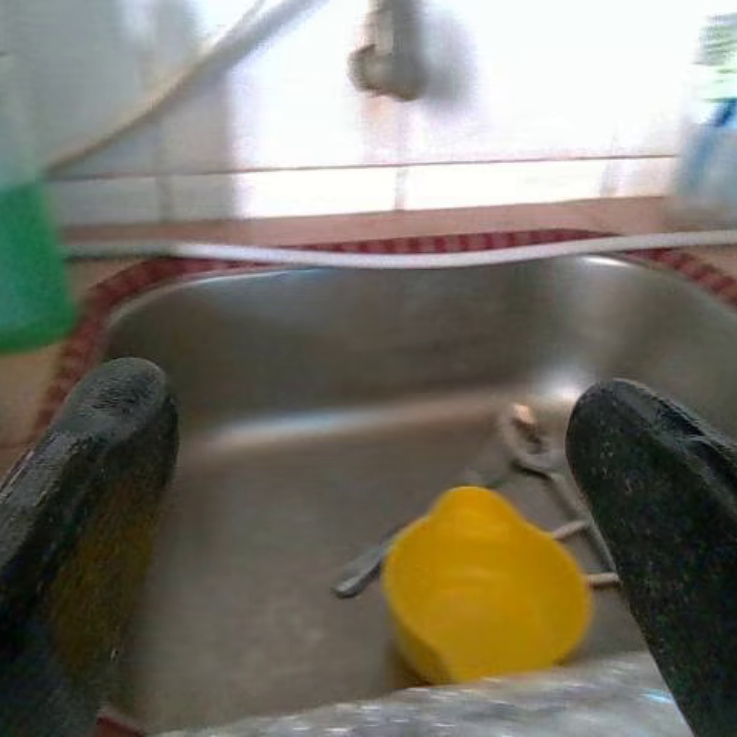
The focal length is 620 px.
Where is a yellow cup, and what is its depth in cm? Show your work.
Pixel: (484, 604)
Endpoints: (385, 599), (577, 564)
Size in the image = sqrt((577 - 385)**2 + (599 - 564)**2) = 195 px
Actual size ~ 10.7 cm
Distance from the camera = focal length * actual size / size in the image = 620 * 10.7 / 195 = 34.0 cm
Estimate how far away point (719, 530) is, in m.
0.067
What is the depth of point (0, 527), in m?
0.061
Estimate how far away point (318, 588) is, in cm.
38.0
